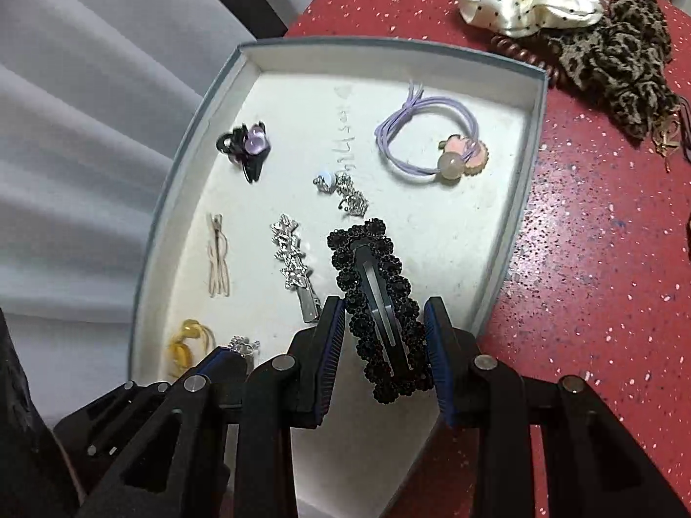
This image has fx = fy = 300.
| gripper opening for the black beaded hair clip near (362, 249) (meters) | 0.03 |
